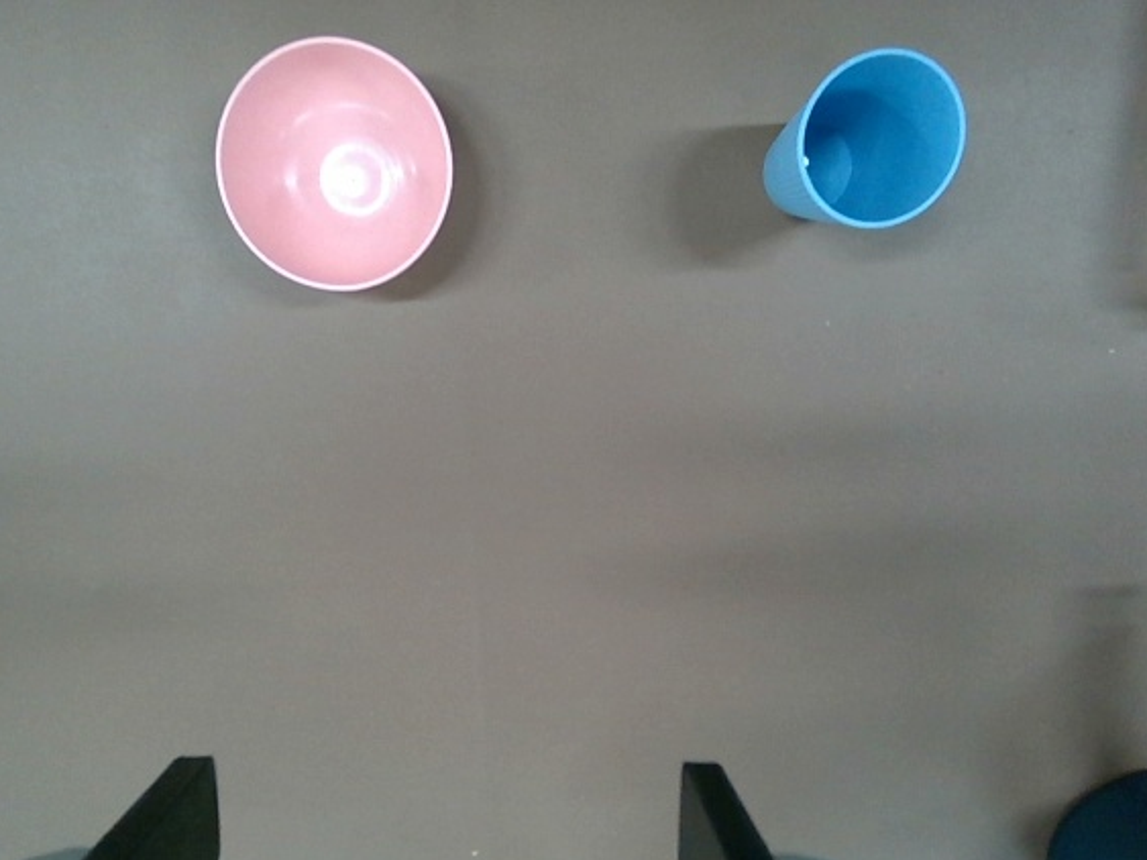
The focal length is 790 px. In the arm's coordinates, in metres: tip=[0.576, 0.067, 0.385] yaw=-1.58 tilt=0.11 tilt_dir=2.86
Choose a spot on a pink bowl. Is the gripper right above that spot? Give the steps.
Pink bowl: at (333, 137)
Where the gripper would land: (504, 452)
Gap right in the image: about -0.102 m
Gap up in the image: about 0.199 m
Image right, in the arm's axes = (cos(yaw), sin(yaw)) = (cos(-1.58), sin(-1.58)) = (-0.009, -1.000)
Image up, in the arm's axes = (-sin(yaw), cos(yaw)) = (1.000, -0.009)
Move = gap right * image right + gap up * image up = -0.102 * (-0.009, -1.000) + 0.199 * (1.000, -0.009) = (0.200, 0.100) m
New position = tip + move = (0.576, 0.067) + (0.200, 0.100) = (0.776, 0.167) m
Length of the move = sqrt(0.200^2 + 0.100^2) = 0.224 m
Lined up (within 0.02 m)? 0.224 >= 0.02, so no
